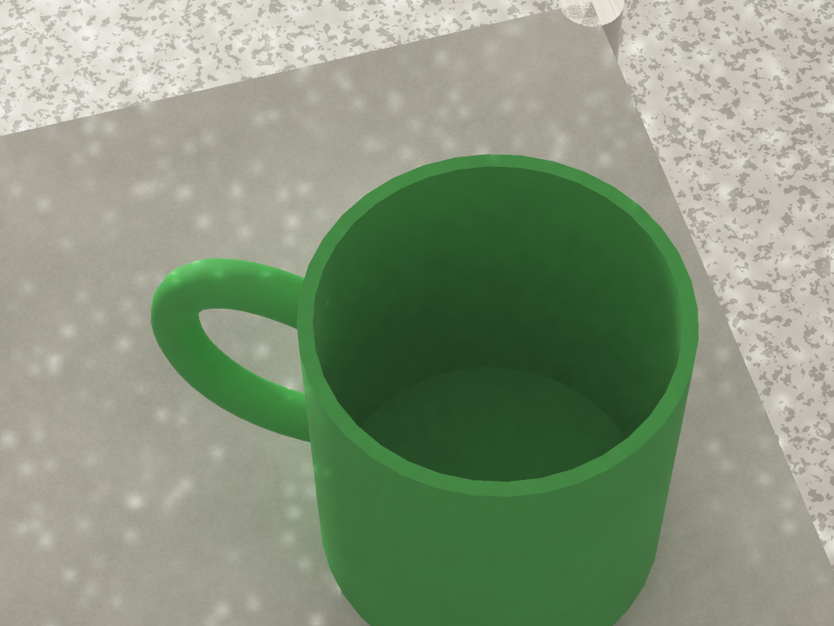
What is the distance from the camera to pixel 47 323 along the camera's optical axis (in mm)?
484

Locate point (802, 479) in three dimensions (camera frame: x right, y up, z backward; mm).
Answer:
(221, -95, -1182)

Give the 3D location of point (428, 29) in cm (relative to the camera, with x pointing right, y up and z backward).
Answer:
(0.8, 18.6, -136.0)

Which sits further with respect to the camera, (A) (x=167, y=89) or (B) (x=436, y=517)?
(A) (x=167, y=89)

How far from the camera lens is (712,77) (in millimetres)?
1336

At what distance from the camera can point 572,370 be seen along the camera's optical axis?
0.461 metres

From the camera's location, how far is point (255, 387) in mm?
444

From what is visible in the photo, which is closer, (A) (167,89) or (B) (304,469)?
(B) (304,469)

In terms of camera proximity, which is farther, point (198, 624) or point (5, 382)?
point (5, 382)

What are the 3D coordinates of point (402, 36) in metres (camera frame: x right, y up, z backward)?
(-0.009, 0.181, -1.357)

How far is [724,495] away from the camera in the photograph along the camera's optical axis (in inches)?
18.02

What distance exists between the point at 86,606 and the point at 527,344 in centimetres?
11.2

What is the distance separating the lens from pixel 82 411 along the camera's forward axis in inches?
18.54

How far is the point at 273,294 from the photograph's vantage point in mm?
402

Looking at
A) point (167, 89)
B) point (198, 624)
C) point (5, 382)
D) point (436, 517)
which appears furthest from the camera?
point (167, 89)

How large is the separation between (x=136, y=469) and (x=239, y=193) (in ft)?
0.255

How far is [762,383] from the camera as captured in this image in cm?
121.6

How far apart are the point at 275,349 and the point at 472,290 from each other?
5.9 centimetres

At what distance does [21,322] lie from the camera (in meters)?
0.484

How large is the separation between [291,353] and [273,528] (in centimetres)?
4.5

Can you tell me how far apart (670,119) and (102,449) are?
897mm

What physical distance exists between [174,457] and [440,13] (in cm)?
93.4

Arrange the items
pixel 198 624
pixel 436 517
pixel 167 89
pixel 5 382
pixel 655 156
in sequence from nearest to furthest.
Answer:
pixel 436 517, pixel 198 624, pixel 5 382, pixel 655 156, pixel 167 89
